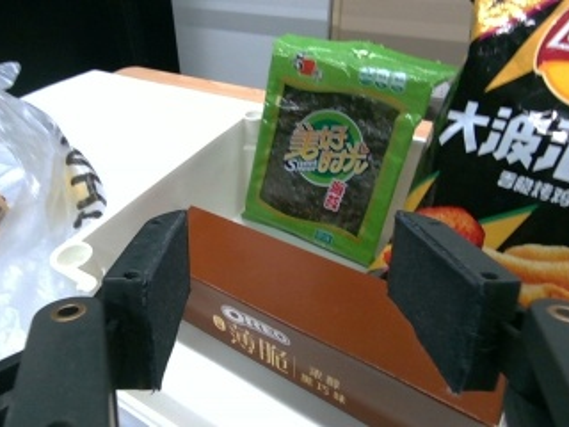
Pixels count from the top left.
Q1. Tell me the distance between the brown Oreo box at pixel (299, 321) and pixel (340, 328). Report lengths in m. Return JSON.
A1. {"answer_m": 0.019}

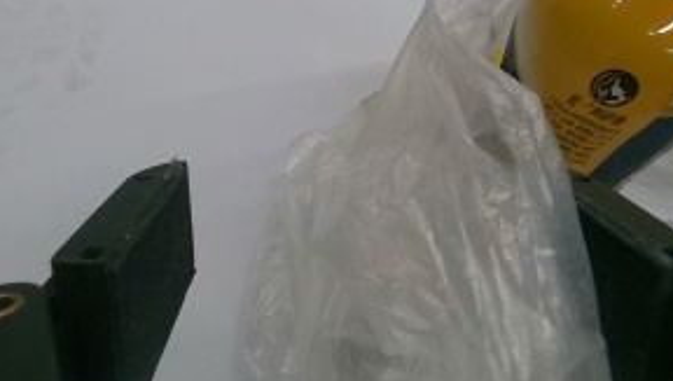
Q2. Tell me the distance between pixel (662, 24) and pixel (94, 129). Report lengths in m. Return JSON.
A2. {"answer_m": 0.219}

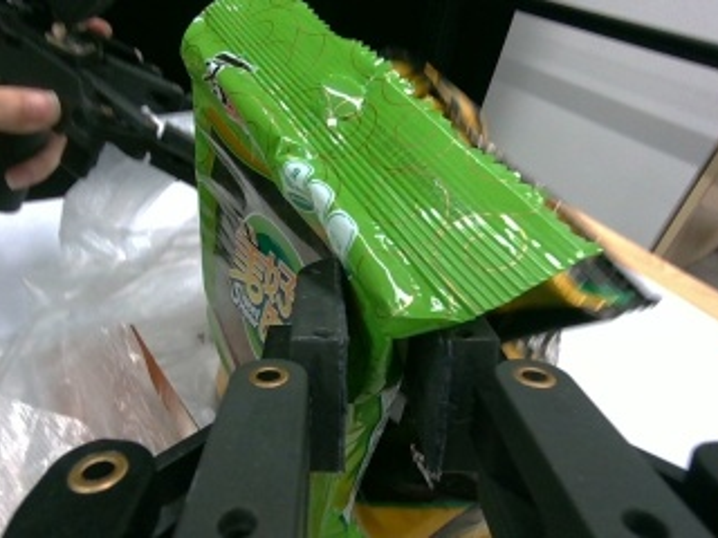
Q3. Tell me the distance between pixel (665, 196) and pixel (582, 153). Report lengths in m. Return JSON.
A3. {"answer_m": 0.243}

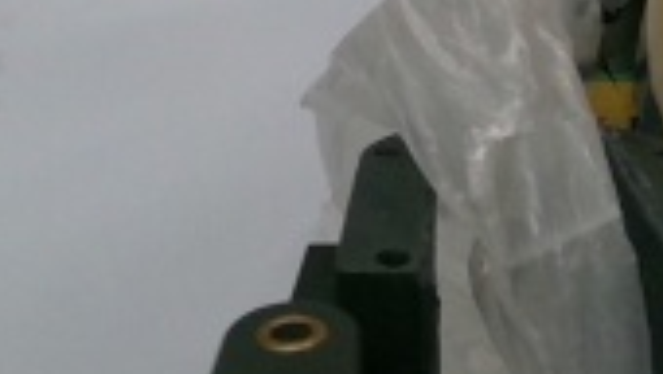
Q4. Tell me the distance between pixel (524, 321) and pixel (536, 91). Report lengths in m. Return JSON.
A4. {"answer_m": 0.029}

